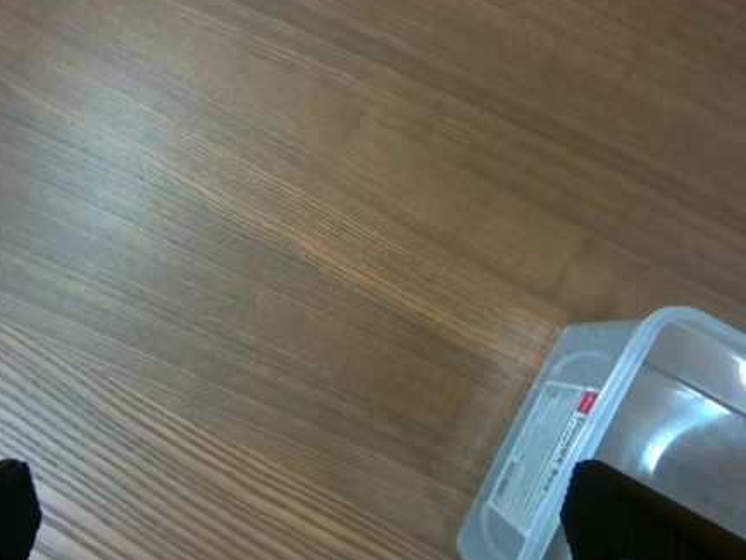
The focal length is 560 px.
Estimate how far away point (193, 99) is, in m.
0.351
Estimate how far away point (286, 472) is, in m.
0.346
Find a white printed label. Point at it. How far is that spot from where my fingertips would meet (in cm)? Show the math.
Where the fingertips would meet: pixel (300, 487), depth ≈ 9.5 cm
White printed label: pixel (564, 405), depth ≈ 30.6 cm
Ahead = object depth − fingertip depth = 30.6 − 9.5 = 21.1 cm
Right of the fingertips ≈ 14.3 cm
Down from the fingertips ≈ 3.0 cm
Straight-line distance = √(ahead² + right² + down²) = √(21.1² + 14.3² + 3.0²) = 25.7 cm
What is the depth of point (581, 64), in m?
0.365
